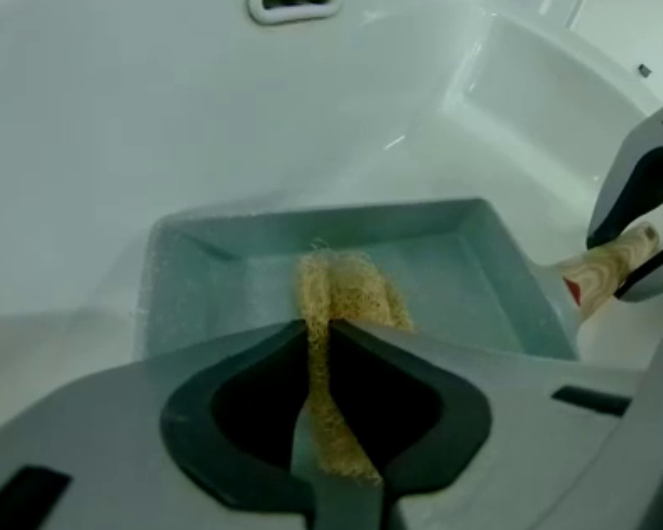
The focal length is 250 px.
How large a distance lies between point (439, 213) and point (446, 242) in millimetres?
27

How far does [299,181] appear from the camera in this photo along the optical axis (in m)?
0.155

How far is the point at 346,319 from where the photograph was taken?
119 millimetres

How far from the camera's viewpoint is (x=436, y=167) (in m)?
0.206

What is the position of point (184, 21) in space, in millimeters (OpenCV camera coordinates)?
(-52, -82, 54)

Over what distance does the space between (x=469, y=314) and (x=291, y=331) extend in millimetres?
110

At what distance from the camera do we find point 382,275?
0.132 m

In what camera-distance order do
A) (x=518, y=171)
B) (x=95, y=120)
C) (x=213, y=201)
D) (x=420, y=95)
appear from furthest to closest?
1. (x=518, y=171)
2. (x=420, y=95)
3. (x=213, y=201)
4. (x=95, y=120)

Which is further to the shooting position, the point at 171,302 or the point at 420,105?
the point at 420,105

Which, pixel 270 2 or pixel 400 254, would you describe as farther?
pixel 400 254

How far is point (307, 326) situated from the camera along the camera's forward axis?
0.115 meters

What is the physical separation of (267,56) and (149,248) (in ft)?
0.334

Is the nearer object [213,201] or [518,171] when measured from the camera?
[213,201]

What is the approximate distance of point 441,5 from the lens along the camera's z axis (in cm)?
13.6

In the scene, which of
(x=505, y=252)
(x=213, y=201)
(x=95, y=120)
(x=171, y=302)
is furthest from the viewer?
(x=505, y=252)

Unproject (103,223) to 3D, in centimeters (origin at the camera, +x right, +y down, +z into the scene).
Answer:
(-9.5, -1.2, 8.4)

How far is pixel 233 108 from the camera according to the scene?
0.305 ft

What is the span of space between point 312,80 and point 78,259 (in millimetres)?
146

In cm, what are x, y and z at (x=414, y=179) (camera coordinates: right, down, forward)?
(6.9, -6.7, 19.6)

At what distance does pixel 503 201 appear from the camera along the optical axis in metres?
0.205

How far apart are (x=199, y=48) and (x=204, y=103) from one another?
0.023 metres

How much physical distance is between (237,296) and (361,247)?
3.07 inches

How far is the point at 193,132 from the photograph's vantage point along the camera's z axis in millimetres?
87
